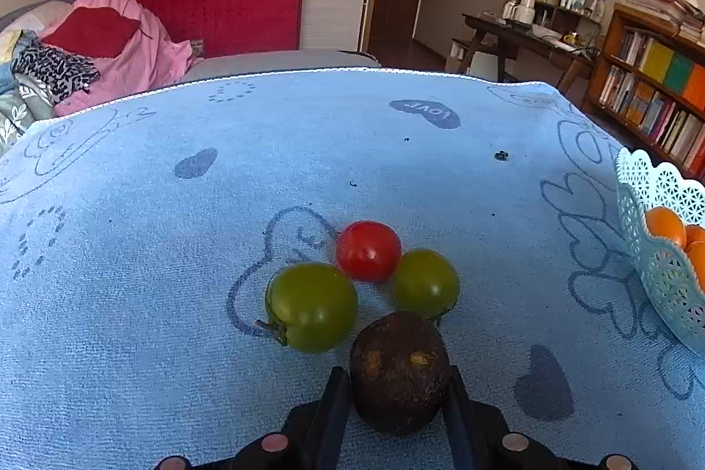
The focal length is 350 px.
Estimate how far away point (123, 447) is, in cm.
9.1
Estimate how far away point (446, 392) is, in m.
0.108
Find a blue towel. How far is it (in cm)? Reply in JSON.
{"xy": [115, 310], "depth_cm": 12.4}
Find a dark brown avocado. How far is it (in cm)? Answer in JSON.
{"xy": [400, 371], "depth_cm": 10.4}
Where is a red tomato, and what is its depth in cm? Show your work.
Position in the image: (369, 251)
Endpoints: (368, 220), (368, 283)
Span in the image = 283 - 220 = 63 px
Physical span ≈ 2.8 cm
Depth = focal length · physical span / span in the image = 350 · 2.8 / 63 = 15.6 cm
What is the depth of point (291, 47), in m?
2.248
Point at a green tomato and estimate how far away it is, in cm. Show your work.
Position in the image: (312, 306)
Endpoints: (265, 308), (357, 308)
Span in the image = 357 - 265 = 92 px
Physical span ≈ 3.4 cm
Depth = focal length · physical span / span in the image = 350 · 3.4 / 92 = 12.9 cm
